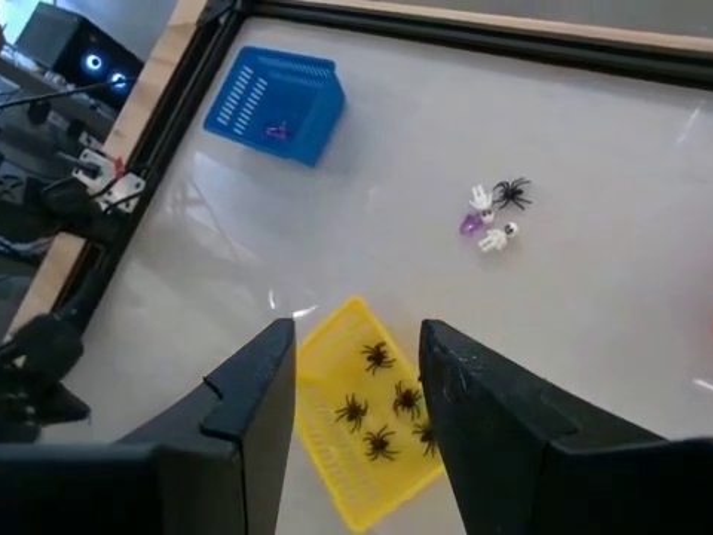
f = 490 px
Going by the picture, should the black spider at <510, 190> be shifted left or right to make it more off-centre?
Right
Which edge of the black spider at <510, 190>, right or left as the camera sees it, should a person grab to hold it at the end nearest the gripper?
Left
